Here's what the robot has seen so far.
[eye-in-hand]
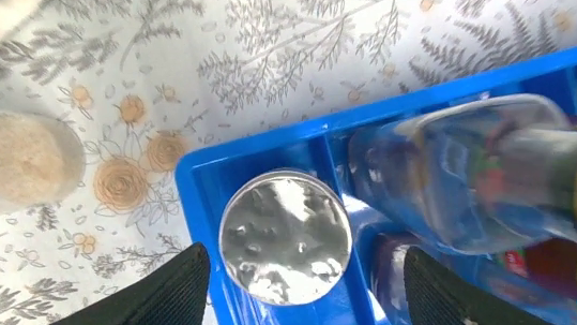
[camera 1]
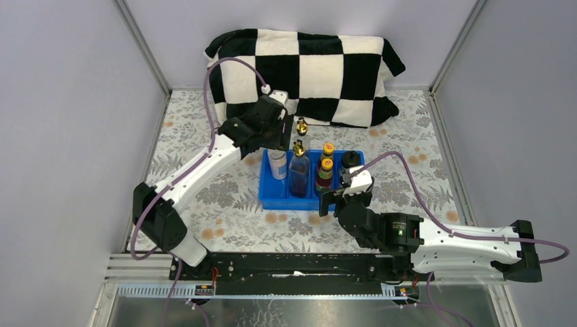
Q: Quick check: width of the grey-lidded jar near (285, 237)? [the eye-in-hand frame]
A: It's about 5.6 cm across.
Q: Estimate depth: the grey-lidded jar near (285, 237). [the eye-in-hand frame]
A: The camera is 19.4 cm from the grey-lidded jar near (285, 237).
